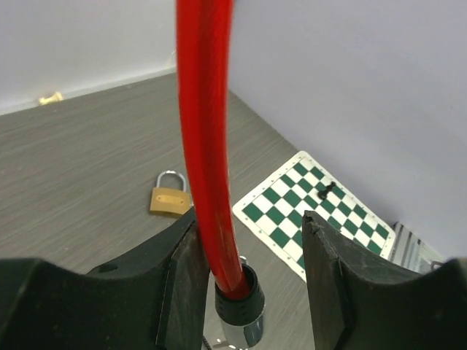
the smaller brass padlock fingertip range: 0.439 metres
